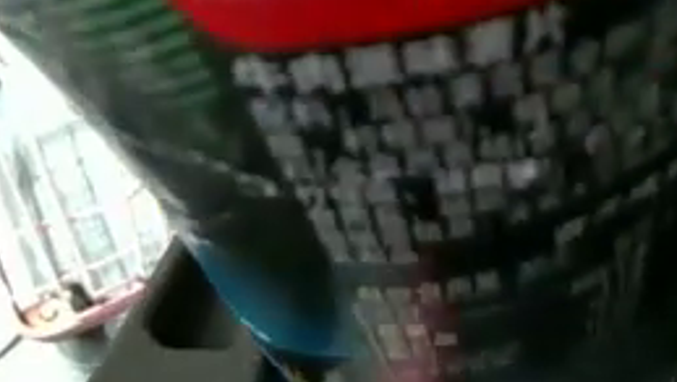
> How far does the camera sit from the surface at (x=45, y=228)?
about 121.3 cm
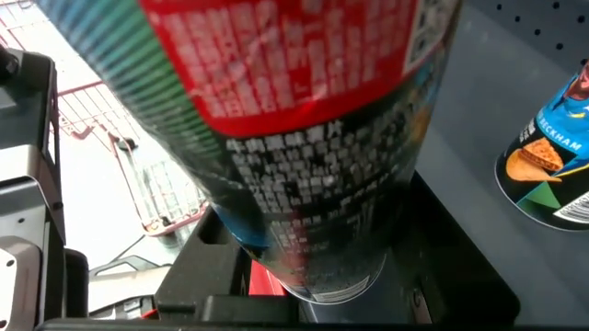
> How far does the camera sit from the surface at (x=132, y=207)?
about 109.8 cm
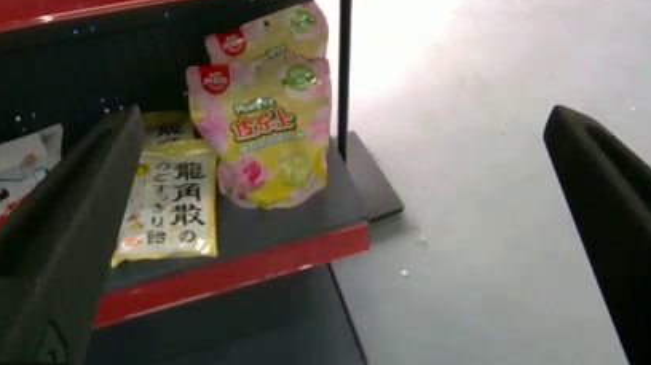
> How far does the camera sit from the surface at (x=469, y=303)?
about 126.5 cm
